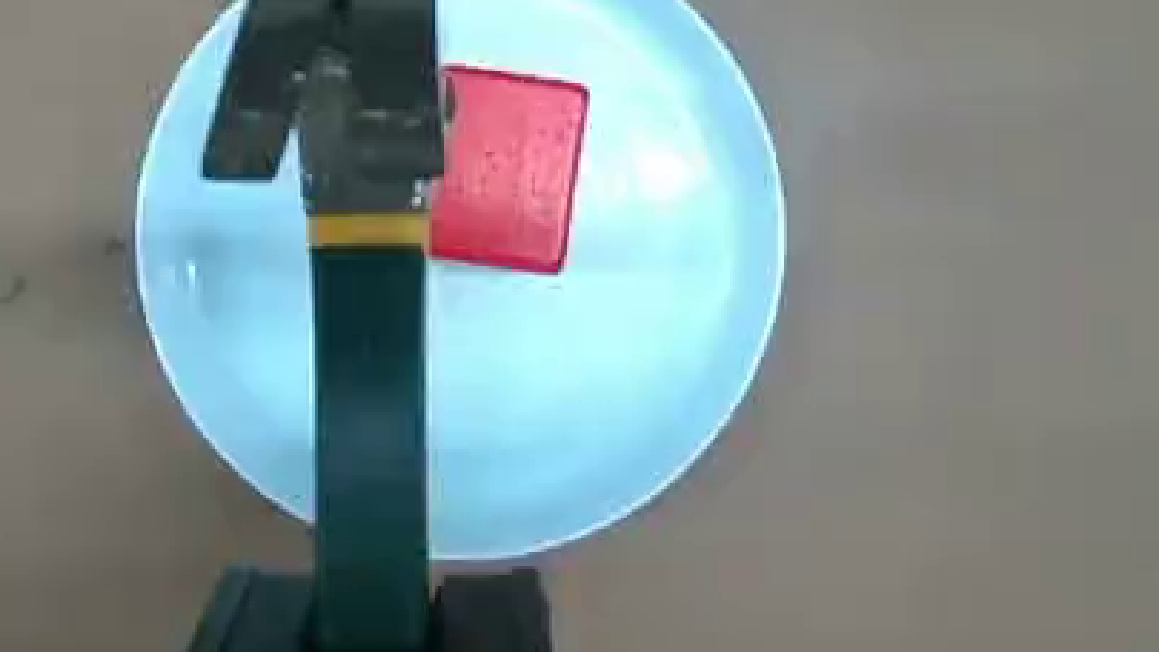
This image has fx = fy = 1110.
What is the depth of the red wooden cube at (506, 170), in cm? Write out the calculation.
Real size ≈ 5.0 cm
Opposite edges: (493, 267), (519, 75)
Apparent size = √((519 - 493)² + (267 - 75)²) = 194 px
Depth = focal length · real size / apparent size = 1110 · 5.0 / 194 = 28.6 cm
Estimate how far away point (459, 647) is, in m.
0.122
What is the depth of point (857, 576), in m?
0.339
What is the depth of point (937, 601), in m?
0.340
